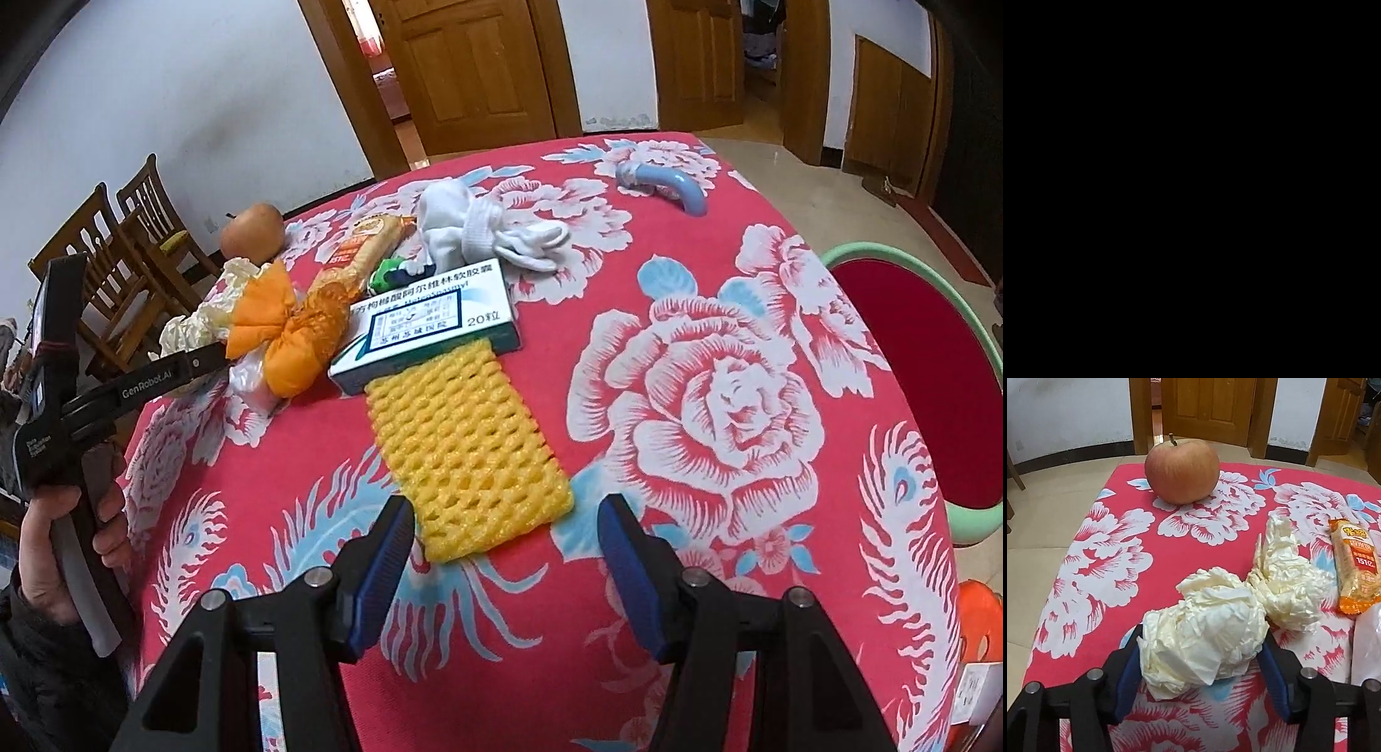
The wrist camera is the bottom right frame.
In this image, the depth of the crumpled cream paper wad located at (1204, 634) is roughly 9 cm.
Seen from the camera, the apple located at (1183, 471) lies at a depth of 18 cm.
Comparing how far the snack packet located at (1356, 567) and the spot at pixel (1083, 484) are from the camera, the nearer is the snack packet located at (1356, 567).
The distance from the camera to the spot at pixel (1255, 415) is 138 cm.
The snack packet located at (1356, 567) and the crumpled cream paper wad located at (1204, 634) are 13 cm apart.
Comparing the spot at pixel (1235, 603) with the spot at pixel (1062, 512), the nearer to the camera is the spot at pixel (1235, 603).
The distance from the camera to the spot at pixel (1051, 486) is 137 cm.
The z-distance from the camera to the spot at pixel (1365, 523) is 21 cm.
